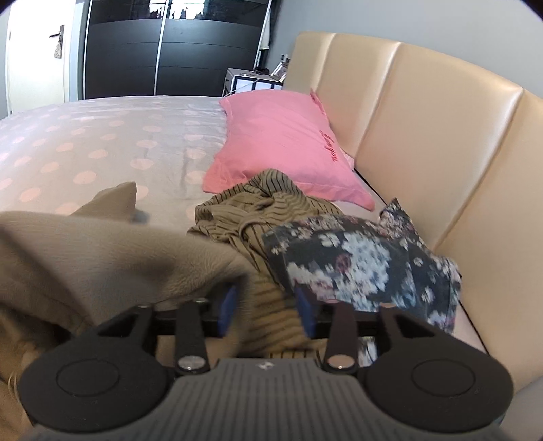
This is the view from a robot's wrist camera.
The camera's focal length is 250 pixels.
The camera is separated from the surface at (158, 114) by 97.2 centimeters.
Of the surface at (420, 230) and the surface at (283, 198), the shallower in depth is the surface at (283, 198).
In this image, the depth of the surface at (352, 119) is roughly 86.7 centimeters.
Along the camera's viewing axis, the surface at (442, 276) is 21.0 centimeters out.
